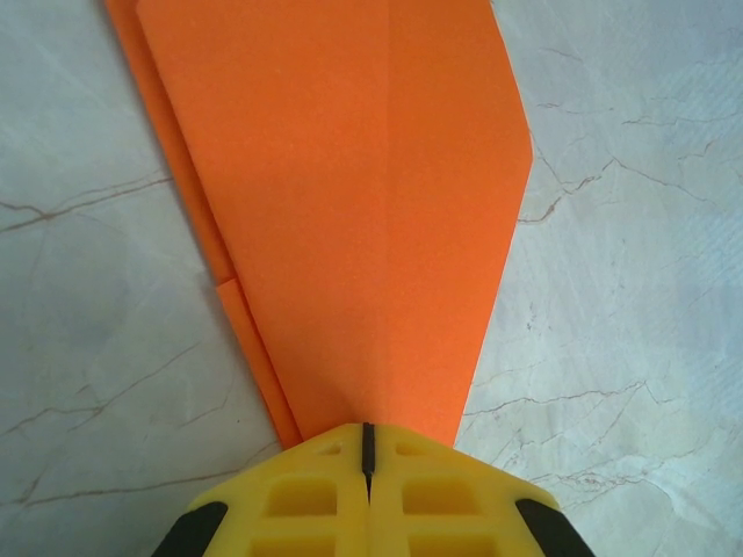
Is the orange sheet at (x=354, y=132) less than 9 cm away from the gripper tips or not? Yes.
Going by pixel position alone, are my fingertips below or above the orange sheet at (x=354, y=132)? Below.
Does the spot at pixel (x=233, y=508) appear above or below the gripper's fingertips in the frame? Below.
